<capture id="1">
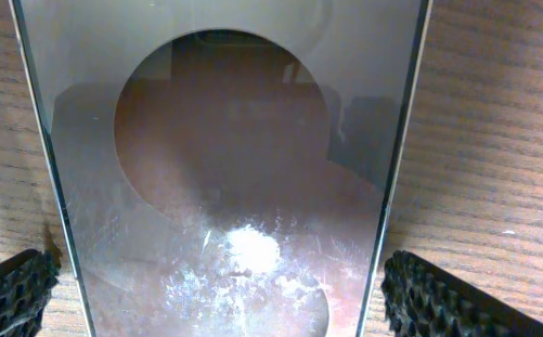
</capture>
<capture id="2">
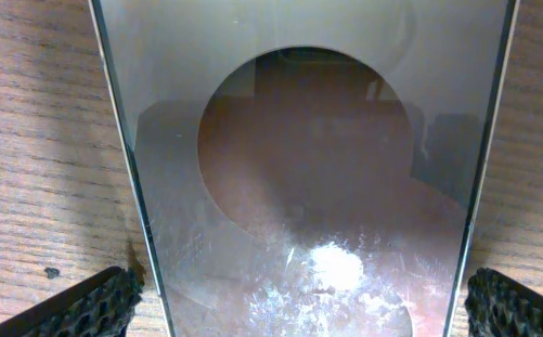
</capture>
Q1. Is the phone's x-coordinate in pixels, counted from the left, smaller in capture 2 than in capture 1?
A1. No

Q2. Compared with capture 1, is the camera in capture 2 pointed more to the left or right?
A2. Left

